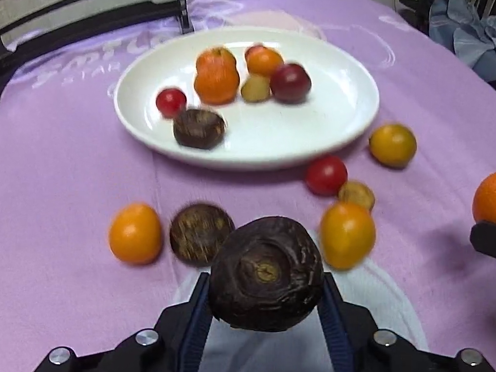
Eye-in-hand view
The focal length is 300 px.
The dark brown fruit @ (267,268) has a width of 1.6 inches.
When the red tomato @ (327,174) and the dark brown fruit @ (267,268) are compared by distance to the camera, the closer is the dark brown fruit.
